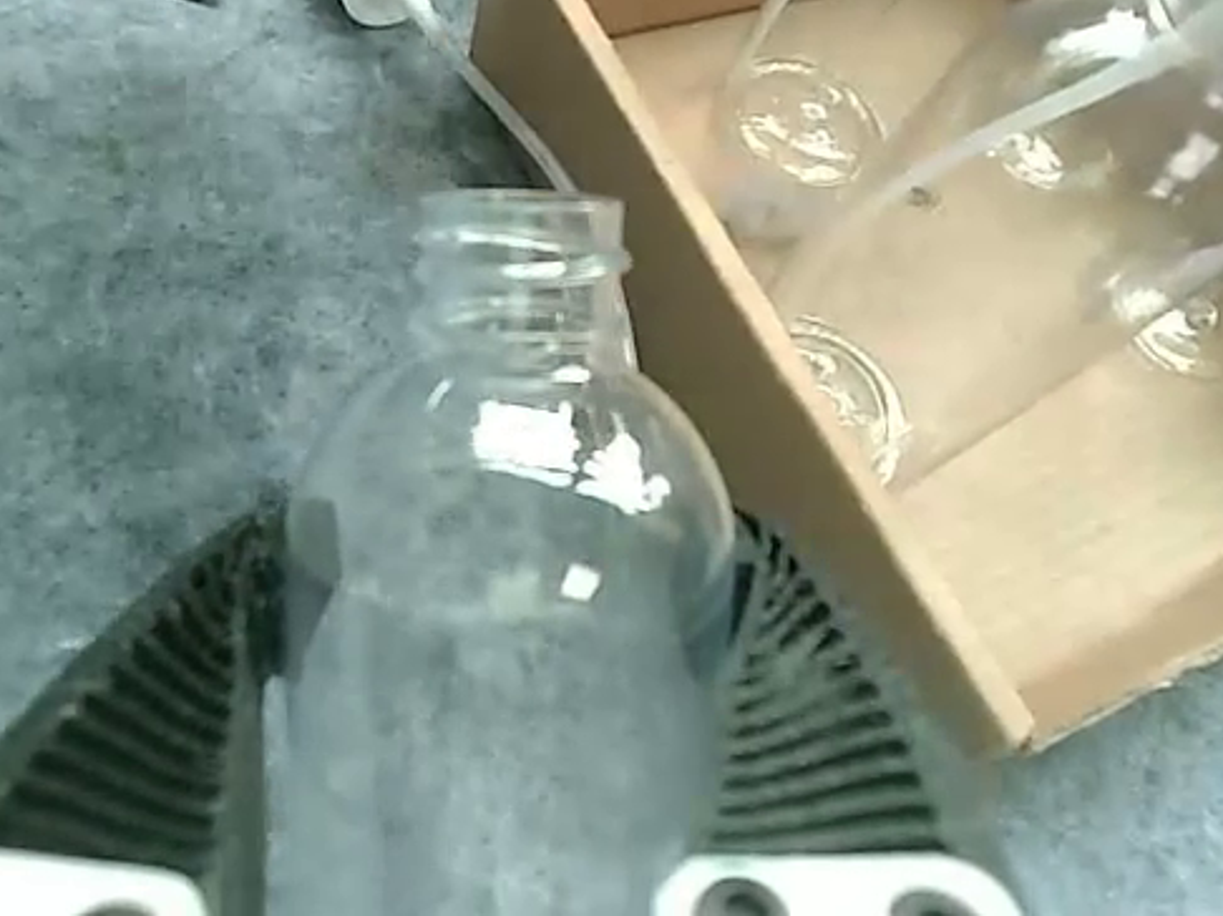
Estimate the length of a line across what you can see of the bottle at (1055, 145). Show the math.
Actual size ≈ 4.6 cm
Endpoints: (985, 40), (1166, 309)
Size in the image = √((1166 − 985)² + (309 − 40)²) = 324 px
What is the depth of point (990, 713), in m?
0.14
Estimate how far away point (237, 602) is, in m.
0.10
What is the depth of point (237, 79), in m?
0.22
